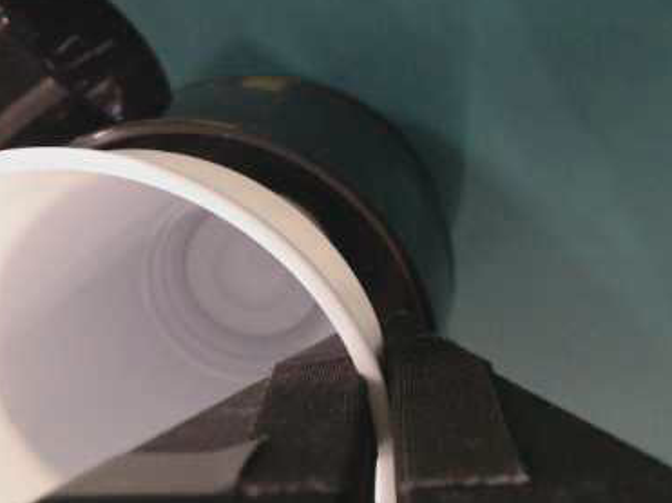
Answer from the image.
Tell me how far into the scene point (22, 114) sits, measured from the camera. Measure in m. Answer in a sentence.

Its depth is about 0.167m.

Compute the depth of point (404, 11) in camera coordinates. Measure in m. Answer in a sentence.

It's 0.223m away.

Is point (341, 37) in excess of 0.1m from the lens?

Yes

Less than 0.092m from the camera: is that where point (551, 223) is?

No

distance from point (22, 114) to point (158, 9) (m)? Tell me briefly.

Somewhere around 0.069m.

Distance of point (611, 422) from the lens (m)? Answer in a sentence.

The camera is 0.241m from point (611, 422).

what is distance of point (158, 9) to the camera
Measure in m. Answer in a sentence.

I'd estimate 0.230m.

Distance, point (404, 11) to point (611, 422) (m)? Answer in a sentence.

It comes to 0.094m.

